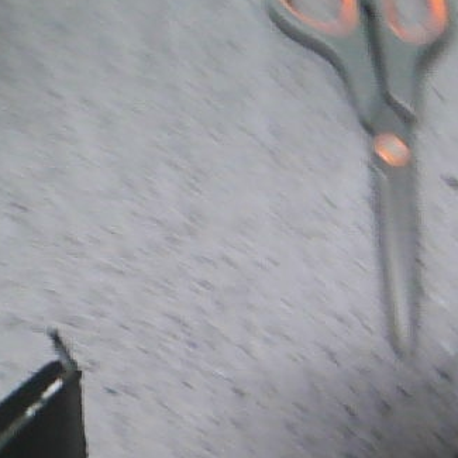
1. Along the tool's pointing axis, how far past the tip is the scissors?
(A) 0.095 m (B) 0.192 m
(B)
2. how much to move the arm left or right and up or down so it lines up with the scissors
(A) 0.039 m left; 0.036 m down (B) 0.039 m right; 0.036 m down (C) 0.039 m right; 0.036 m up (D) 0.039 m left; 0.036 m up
(C)
